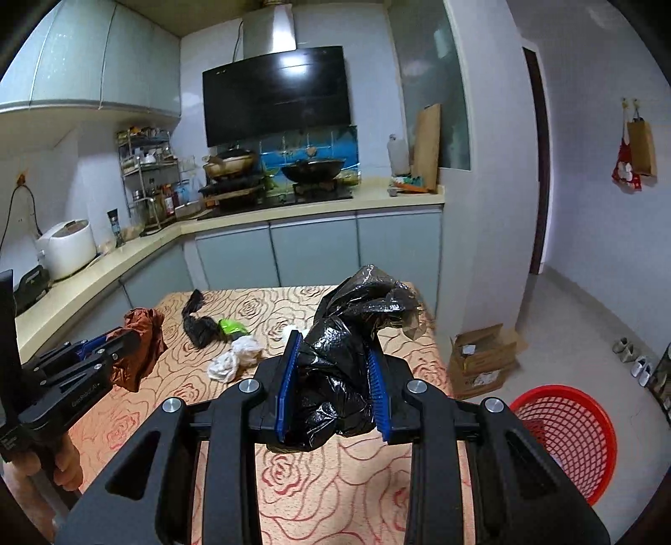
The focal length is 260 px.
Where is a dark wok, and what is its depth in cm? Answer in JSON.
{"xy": [315, 171], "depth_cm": 110.6}
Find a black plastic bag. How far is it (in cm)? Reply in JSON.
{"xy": [331, 398], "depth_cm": 9.2}
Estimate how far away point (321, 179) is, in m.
1.20
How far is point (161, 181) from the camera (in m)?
1.23
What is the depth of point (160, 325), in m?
0.21
